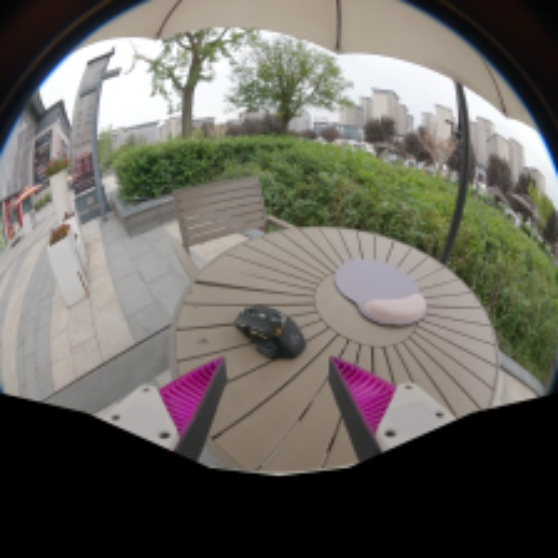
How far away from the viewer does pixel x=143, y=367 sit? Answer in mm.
1080 millimetres

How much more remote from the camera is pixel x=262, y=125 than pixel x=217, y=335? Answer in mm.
4446 millimetres

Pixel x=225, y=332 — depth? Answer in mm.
373 millimetres

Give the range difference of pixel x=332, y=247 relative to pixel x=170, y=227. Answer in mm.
-2037 millimetres

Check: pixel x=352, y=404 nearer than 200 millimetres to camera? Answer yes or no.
yes

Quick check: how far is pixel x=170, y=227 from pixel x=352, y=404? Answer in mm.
3111 millimetres

